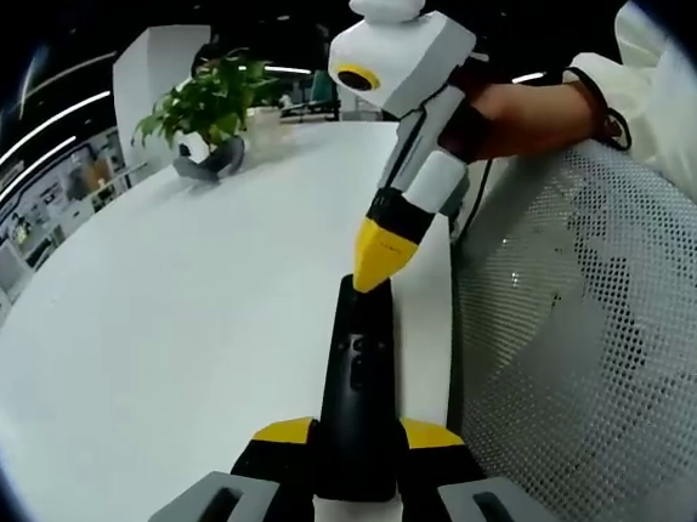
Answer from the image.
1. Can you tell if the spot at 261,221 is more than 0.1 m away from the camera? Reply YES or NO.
YES.
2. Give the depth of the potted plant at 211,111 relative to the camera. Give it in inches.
Close to 18.1 in.
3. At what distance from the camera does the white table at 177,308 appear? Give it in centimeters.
19.1 cm from the camera.
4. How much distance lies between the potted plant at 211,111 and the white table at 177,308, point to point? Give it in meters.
Best guess: 0.505 m.
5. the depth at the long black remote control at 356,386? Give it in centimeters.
Somewhere near 11.2 cm.
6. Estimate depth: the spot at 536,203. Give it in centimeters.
Estimated at 14.4 cm.
